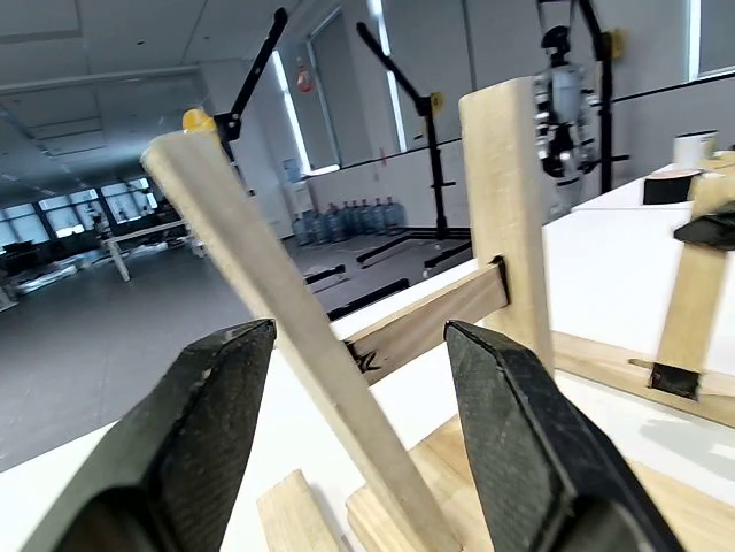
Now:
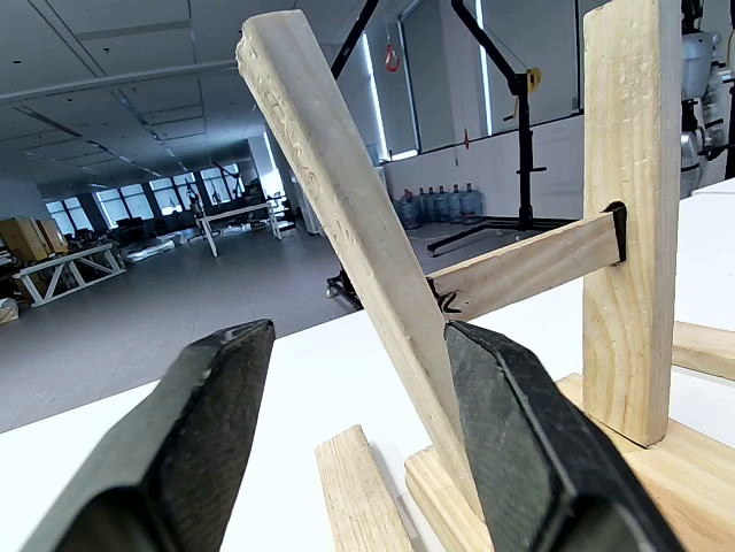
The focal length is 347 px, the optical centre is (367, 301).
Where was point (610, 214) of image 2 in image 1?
[495, 267]
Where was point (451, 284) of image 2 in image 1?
[370, 345]
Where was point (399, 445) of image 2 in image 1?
[339, 485]
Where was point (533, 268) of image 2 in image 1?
[438, 320]
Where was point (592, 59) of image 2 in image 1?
[470, 137]
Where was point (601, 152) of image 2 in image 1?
[484, 214]
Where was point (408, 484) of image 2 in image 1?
[350, 523]
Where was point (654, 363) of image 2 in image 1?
hidden
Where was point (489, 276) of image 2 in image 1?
[402, 333]
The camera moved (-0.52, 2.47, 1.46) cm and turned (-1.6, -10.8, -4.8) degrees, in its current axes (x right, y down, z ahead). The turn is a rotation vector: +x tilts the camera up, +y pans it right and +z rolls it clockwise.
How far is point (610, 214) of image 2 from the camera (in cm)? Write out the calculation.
Match in image 1: (495, 267)
Lens distortion: small
Corrected for the turn = (495, 267) rotated by (1.6, 10.8, 4.8) degrees = (580, 268)
Disparity in y = 268 - 214 = 54 px
Pixels from centre = 268 - 301 = -33 px
Depth = (focal length × move down - pixels from centre × move ahead) / disparity = (347 × 2.47 - (-33) × 1.46) / 54 = (857.09 - (-48.18)) / 54 = 905.27 / 54 = 16.8 cm
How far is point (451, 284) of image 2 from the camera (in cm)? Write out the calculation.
Match in image 1: (370, 345)
Lens distortion: small
Corrected for the turn = (370, 345) rotated by (1.6, 10.8, 4.8) degrees = (433, 339)
Disparity in y = 339 - 284 = 55 px
Pixels from centre = 339 - 301 = 38 px
Depth = (focal length × move down - pixels from centre × move ahead) / disparity = (347 × 2.47 - 38 × 1.46) / 55 = (857.09 - 55.48) / 55 = 801.61 / 55 = 14.6 cm
